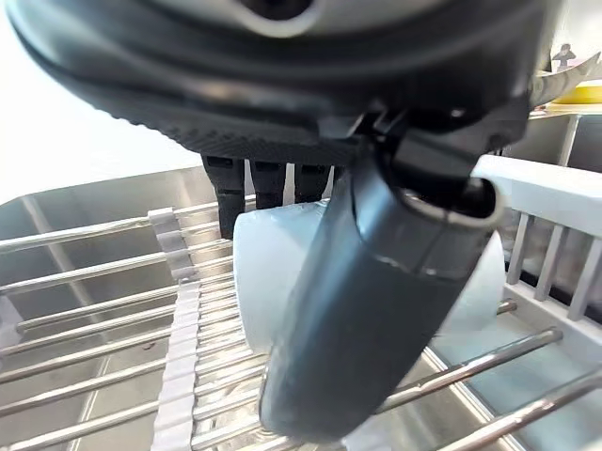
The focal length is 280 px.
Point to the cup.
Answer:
(268,272)

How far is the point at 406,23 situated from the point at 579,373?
0.167 metres

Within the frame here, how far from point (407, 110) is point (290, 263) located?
0.060 metres

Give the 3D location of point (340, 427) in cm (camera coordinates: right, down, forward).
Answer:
(0.7, 4.9, 7.3)

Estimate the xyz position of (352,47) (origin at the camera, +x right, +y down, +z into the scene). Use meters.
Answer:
(0.006, -0.028, 0.043)

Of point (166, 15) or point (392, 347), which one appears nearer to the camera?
point (166, 15)

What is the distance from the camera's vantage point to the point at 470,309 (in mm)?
104

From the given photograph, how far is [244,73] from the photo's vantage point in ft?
0.151

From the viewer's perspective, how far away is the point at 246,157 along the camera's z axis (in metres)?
0.084

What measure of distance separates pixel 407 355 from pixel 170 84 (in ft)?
0.224

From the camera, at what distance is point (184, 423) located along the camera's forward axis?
0.336ft

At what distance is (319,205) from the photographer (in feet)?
0.371

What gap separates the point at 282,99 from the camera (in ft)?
0.163

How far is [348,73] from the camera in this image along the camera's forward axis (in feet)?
0.150

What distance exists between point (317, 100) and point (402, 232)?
27 millimetres

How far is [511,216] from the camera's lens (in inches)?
6.86

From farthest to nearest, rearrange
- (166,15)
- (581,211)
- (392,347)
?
1. (581,211)
2. (392,347)
3. (166,15)
